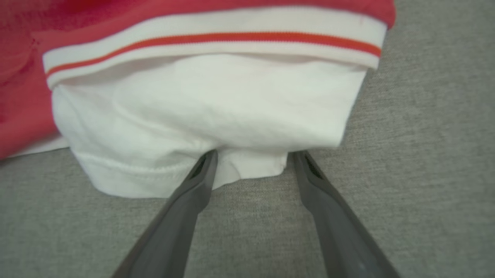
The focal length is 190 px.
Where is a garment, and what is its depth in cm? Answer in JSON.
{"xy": [184, 77], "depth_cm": 8.2}
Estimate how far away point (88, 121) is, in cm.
8.5
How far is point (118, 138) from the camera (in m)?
0.085
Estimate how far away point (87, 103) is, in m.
0.087
